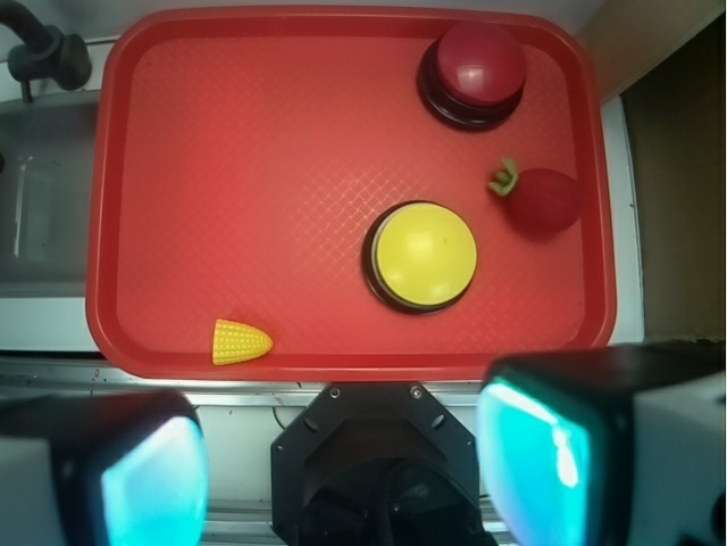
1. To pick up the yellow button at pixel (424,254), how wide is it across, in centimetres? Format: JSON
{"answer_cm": 7.0}
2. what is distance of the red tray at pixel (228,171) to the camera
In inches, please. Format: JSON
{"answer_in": 11.5}
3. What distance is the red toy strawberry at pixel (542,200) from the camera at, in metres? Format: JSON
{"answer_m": 0.257}
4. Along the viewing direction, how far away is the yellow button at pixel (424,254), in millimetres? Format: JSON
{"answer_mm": 256}
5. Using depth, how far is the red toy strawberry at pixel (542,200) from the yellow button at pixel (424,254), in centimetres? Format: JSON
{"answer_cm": 9.2}
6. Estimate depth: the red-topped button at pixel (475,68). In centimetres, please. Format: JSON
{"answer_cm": 26.4}
